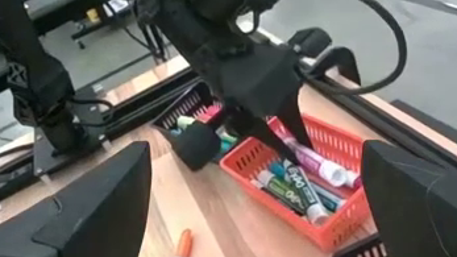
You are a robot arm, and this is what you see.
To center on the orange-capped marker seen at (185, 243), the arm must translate left.
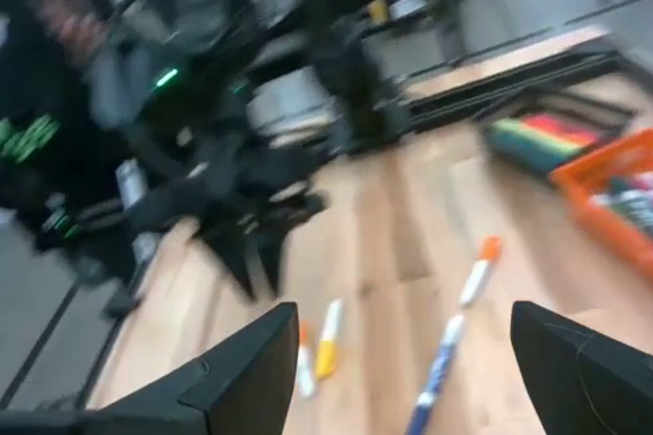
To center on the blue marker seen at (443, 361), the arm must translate right.
